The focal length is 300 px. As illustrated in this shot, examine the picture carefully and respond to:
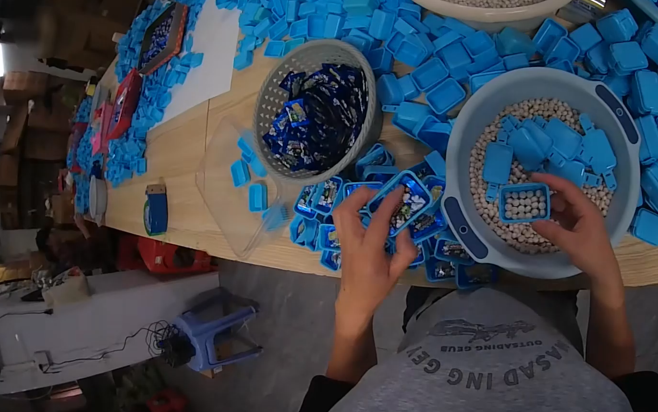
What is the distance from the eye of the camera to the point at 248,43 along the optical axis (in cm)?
67.1

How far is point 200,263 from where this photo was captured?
1868mm

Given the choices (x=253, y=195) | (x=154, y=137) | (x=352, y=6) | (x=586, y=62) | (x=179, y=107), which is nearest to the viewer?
(x=586, y=62)

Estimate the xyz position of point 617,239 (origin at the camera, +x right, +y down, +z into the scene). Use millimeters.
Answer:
(330, 43, 218)

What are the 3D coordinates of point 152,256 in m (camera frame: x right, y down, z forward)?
(-1.110, 0.313, 1.595)

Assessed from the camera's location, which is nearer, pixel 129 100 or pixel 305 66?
pixel 305 66

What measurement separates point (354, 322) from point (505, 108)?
34.5cm

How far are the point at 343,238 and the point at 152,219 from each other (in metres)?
0.881

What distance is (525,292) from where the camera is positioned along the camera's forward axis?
0.349m

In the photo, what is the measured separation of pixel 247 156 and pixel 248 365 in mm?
1824

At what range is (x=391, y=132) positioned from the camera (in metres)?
0.478

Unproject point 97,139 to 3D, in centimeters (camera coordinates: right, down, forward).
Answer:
(-152.7, -40.3, 144.5)

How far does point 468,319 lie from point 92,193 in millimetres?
2253

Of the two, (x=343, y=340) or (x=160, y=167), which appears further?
(x=160, y=167)

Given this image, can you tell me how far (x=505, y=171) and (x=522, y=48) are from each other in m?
0.182

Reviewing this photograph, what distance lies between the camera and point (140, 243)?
65.28 inches

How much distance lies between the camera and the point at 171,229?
928 mm

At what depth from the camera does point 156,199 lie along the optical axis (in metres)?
0.897

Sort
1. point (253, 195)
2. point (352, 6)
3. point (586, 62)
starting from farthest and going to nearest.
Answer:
point (253, 195)
point (352, 6)
point (586, 62)

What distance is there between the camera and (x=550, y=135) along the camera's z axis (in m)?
0.297

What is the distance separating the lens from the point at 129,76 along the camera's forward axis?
3.929 ft

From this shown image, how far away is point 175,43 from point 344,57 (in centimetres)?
86.7
